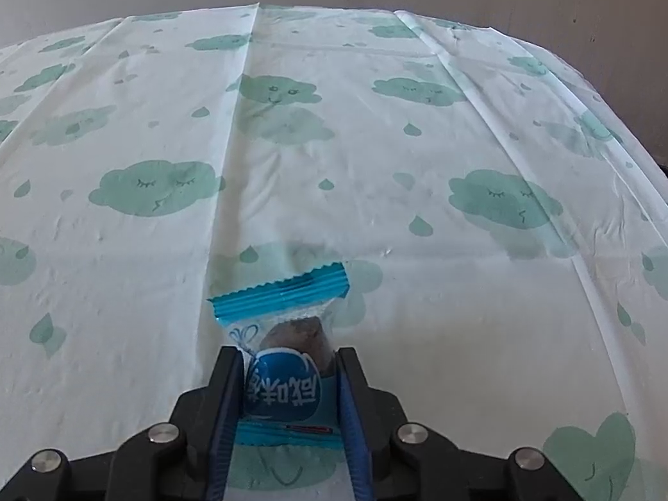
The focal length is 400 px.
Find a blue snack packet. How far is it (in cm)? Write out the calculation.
Pixel: (275, 321)
Opposite edges: (277, 281), (307, 444)
Size in the image = sqrt((307 - 277)^2 + (444 - 281)^2) = 166 px
Actual size ≈ 5.0 cm
Distance = focal length * actual size / size in the image = 400 * 5.0 / 166 = 12.0 cm
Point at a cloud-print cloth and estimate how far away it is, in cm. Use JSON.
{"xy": [72, 188], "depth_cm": 19.3}
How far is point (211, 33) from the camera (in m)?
0.35
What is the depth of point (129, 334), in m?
0.14
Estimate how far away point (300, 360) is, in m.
0.11
